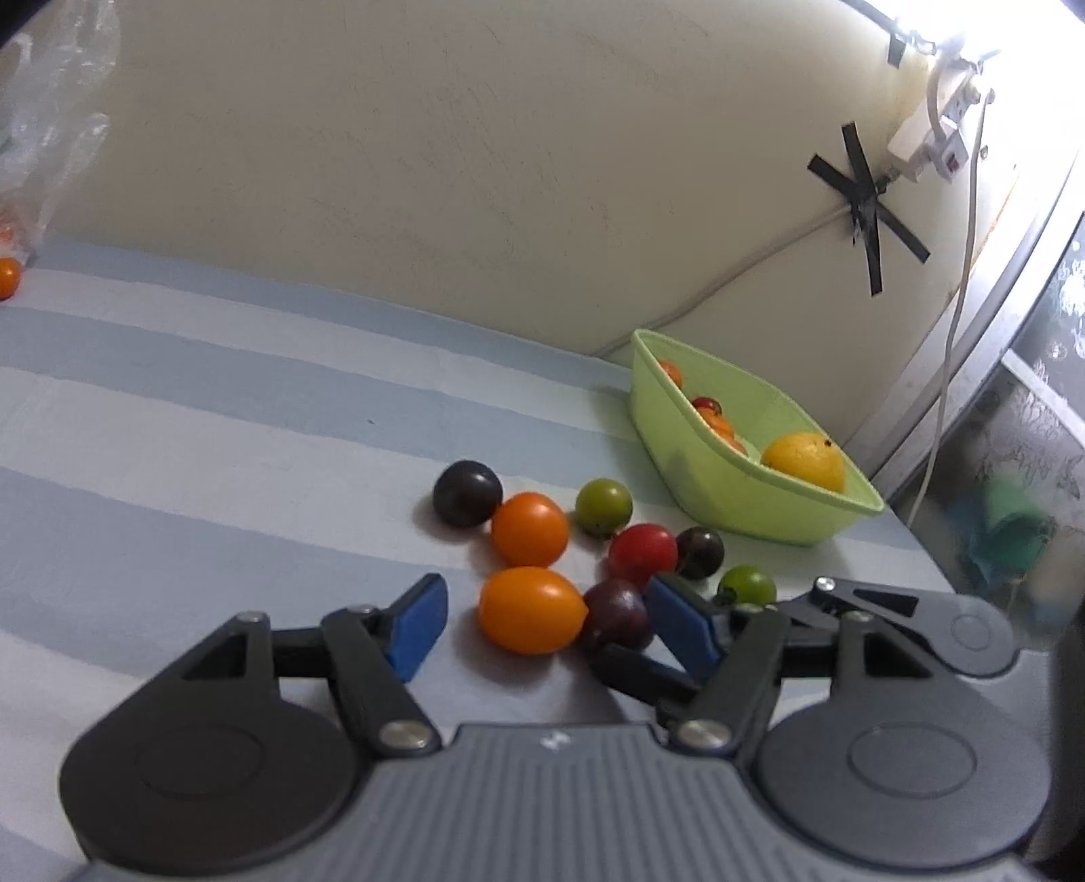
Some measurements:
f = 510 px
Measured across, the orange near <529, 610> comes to 3.4 centimetres.
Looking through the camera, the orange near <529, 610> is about 15.0 centimetres away.
